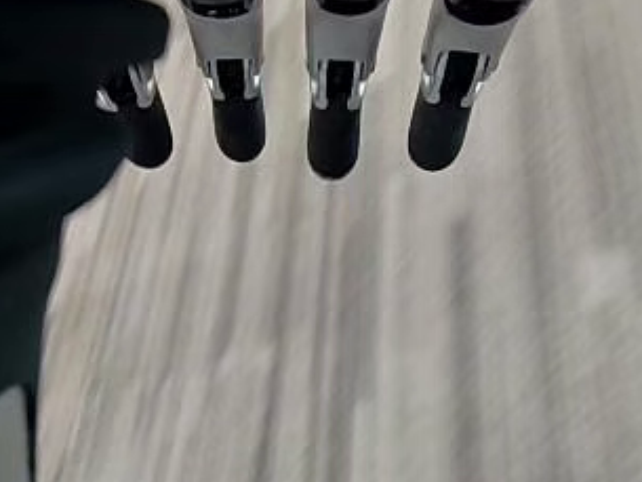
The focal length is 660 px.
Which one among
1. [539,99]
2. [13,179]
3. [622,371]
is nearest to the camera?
[13,179]

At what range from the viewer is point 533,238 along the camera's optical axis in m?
0.609

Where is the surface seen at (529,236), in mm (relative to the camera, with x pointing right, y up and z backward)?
(186, 2, -611)

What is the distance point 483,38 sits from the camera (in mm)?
134

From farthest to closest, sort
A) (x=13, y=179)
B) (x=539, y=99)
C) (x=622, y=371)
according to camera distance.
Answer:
1. (x=539, y=99)
2. (x=622, y=371)
3. (x=13, y=179)

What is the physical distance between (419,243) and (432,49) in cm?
55.0

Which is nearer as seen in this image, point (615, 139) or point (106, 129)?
point (106, 129)

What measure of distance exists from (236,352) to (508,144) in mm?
370

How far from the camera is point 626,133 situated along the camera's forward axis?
60.7 cm

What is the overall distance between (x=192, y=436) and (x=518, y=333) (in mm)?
386

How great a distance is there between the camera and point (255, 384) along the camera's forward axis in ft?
2.375

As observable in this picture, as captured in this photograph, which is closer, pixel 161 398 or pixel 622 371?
pixel 622 371

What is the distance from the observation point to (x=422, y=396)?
591mm

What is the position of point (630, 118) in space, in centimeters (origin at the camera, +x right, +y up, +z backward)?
(26.8, 10.4, -61.0)

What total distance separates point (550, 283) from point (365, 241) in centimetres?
21.7

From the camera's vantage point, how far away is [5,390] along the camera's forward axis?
58mm

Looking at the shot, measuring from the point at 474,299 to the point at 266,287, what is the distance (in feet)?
0.883

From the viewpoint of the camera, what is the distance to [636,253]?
0.547m

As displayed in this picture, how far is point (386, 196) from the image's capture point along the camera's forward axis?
74.6cm

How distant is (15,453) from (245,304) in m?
0.737

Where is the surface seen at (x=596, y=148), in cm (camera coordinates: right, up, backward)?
(24.3, 8.0, -61.6)

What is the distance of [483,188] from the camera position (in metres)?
0.670
